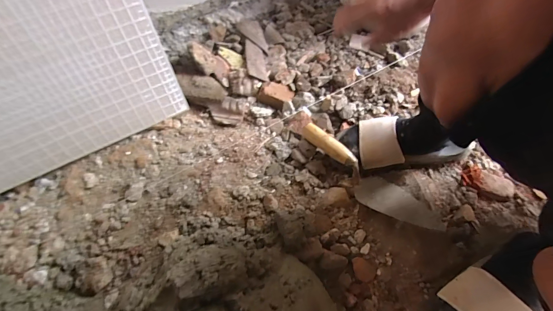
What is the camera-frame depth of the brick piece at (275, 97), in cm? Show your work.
Edges: (260, 88), (291, 100)
Real size parallel to the image plane ~ 7.9 cm
Apparent size = sqrt((291 - 260)**2 + (100 - 88)**2) = 33 px
Focal length ~ 300 px
Distance from the camera = focal length * real size / apparent size = 300 * 7.9 / 33 = 71.8 cm
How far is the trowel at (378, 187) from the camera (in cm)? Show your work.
Edges: (302, 128), (444, 231)
Real size parallel to the image plane ~ 33.8 cm
Apparent size = sqrt((444 - 302)**2 + (231 - 128)**2) = 175 px
Distance from the camera = focal length * real size / apparent size = 300 * 33.8 / 175 = 57.9 cm
